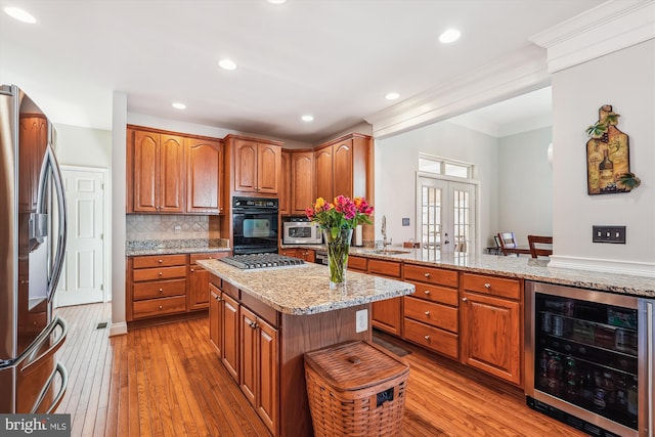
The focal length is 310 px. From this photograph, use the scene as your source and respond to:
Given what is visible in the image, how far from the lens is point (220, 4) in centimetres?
204

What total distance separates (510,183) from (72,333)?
729 cm

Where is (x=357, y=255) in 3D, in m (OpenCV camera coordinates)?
(0.35, 0.43, 3.58)

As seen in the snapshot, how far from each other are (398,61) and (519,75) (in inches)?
40.6

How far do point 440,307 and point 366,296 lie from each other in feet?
4.44

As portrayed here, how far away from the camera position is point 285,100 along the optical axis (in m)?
3.71

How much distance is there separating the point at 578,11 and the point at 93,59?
3.84 metres

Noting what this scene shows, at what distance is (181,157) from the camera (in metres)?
4.12

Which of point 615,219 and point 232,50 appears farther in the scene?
point 232,50

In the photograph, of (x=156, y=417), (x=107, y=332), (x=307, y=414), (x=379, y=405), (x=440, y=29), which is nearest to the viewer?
(x=379, y=405)

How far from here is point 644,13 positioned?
1.91 meters

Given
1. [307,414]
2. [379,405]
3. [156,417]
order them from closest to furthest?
[379,405], [307,414], [156,417]

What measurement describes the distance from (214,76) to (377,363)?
2.96 m

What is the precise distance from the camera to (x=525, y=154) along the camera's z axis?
593 centimetres

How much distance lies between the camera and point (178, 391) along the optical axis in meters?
2.24

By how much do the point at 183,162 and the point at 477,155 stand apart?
514 centimetres

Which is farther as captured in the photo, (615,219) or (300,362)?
(615,219)

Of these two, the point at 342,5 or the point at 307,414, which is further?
the point at 342,5

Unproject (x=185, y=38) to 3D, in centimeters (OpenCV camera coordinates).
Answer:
(-111, -141, 242)

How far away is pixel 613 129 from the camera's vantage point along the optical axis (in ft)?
6.68

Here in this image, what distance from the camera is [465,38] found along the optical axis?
7.86 ft

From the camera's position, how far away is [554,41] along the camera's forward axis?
2.29 metres

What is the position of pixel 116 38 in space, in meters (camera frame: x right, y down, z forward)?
(-1.66, -1.41, 2.42)
